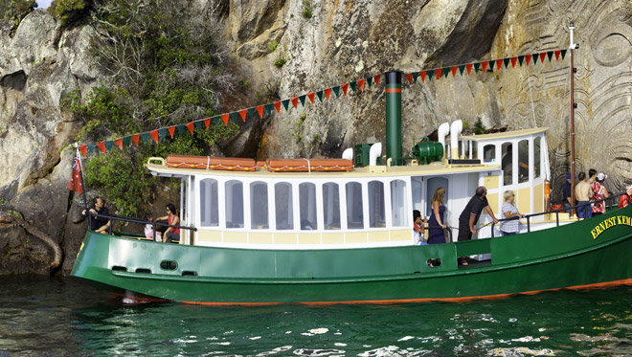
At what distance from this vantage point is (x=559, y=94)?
2025 cm

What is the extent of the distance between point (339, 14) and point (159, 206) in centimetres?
838

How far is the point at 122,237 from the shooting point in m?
13.8

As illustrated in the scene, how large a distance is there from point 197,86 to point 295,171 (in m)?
9.79

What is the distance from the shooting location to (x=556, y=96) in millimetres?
20300

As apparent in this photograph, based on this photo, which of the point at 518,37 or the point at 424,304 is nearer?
the point at 424,304

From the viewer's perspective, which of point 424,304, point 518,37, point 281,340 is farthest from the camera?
point 518,37

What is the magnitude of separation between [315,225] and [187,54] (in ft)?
35.5

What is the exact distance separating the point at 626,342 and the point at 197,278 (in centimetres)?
740

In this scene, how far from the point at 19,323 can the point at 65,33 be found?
47.2ft

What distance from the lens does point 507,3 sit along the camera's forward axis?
69.9 ft

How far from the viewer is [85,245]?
552 inches

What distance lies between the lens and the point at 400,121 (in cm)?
1573

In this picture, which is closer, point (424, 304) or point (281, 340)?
point (281, 340)

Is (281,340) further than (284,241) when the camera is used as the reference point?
No

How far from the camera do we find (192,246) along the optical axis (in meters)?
13.6

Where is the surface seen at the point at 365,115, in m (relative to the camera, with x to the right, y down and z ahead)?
(1.49, -1.91, 21.77)

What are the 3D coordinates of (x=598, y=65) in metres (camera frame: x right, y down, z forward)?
(7.74, -3.10, 19.41)

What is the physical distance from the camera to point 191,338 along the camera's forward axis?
11.3 m

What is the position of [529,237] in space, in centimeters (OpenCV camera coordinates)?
(404, 113, 1360)

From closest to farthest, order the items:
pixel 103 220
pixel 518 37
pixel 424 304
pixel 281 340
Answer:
pixel 281 340 → pixel 424 304 → pixel 103 220 → pixel 518 37

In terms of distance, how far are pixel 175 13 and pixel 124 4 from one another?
157cm

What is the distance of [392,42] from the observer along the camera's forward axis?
855 inches
